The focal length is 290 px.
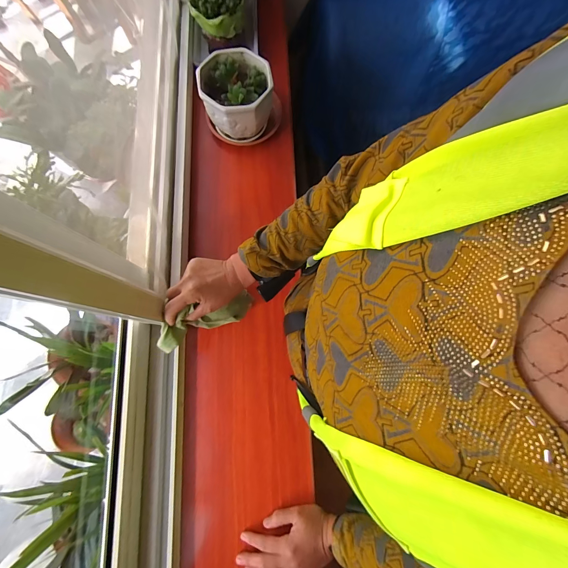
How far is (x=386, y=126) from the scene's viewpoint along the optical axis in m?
0.93

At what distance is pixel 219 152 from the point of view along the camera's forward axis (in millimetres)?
699

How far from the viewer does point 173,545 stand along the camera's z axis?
21.10 inches

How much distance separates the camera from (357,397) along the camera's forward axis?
26.8cm

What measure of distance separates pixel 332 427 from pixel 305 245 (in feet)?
0.82

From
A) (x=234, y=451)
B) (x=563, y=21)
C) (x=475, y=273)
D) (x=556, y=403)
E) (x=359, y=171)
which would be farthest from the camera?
(x=563, y=21)

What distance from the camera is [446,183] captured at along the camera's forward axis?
0.23m

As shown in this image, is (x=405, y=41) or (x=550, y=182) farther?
(x=405, y=41)

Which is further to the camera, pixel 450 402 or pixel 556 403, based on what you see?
pixel 450 402

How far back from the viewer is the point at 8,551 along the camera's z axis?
1258mm

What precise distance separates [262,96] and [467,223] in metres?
0.52

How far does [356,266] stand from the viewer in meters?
0.28

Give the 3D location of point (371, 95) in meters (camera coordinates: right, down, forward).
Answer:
(0.278, -0.594, 0.923)

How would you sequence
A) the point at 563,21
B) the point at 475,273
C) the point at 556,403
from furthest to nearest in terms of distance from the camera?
the point at 563,21
the point at 475,273
the point at 556,403

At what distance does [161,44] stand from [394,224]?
0.61m

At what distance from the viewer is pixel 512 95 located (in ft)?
0.60

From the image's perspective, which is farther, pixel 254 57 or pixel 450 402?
pixel 254 57

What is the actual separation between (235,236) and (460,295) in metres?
0.51

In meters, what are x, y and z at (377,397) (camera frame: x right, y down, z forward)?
(0.080, 0.096, 0.248)

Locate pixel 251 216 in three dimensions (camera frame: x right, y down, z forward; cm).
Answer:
(-7.3, -15.2, 66.0)

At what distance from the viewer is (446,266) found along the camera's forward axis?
0.21 metres

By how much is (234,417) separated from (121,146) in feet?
3.29

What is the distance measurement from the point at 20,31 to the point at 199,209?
79.25 inches
